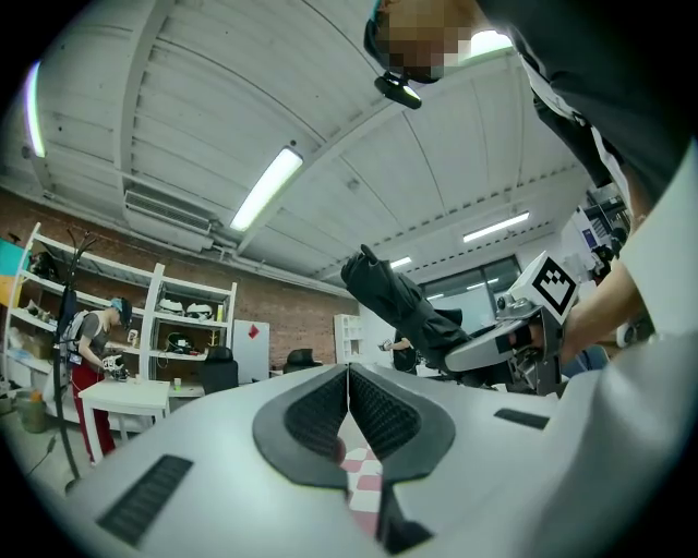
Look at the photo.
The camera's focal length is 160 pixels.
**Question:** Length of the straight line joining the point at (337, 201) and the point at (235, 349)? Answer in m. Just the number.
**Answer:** 2.400

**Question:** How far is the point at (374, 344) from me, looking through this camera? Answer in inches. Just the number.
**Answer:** 187.0

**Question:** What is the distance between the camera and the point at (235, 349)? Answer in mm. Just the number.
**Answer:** 1844

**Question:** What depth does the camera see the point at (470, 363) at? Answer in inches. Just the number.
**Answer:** 5.7

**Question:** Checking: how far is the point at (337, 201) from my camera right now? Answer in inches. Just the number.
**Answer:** 81.6

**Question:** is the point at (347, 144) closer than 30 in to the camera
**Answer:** No

